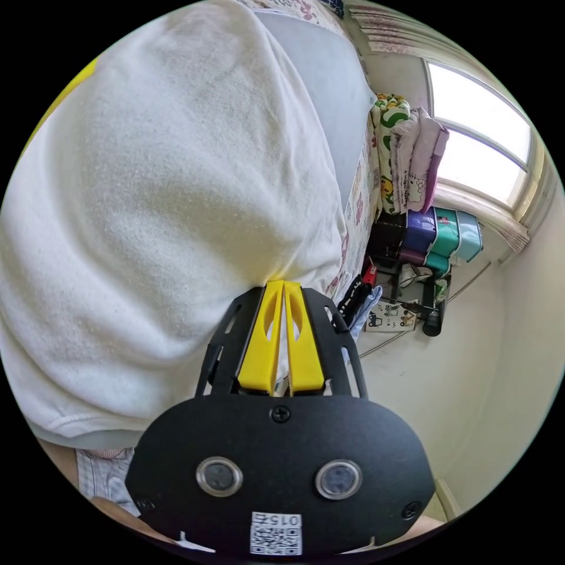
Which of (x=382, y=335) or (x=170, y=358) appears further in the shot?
(x=382, y=335)

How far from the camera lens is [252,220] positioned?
0.158 m

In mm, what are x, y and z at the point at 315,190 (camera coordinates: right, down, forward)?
(52, -147, 224)

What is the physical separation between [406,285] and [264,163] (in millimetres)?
3731

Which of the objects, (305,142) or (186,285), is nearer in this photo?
(186,285)

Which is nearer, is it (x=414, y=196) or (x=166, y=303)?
(x=166, y=303)

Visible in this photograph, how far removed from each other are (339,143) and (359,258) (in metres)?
1.211

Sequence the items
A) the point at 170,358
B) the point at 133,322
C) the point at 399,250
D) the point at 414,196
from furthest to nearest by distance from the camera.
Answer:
the point at 399,250, the point at 414,196, the point at 170,358, the point at 133,322

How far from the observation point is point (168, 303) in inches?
4.93

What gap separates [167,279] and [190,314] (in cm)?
4.3

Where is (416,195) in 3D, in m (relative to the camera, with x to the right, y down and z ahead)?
(1.639, -1.120, 1.408)

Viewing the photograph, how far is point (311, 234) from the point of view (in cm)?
27.0

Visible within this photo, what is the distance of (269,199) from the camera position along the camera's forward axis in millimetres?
162

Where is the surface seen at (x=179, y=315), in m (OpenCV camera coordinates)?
(-0.094, 0.025, 0.137)

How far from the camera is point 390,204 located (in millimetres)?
1801

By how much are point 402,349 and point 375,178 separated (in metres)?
3.050

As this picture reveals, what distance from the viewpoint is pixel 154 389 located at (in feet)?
0.447

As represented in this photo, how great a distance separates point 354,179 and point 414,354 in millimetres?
3451

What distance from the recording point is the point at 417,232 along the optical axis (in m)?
2.172

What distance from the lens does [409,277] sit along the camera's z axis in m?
2.710

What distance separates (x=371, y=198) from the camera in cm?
136.9

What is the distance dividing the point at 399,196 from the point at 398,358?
2.821 m

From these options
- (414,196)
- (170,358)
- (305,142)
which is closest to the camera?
(170,358)
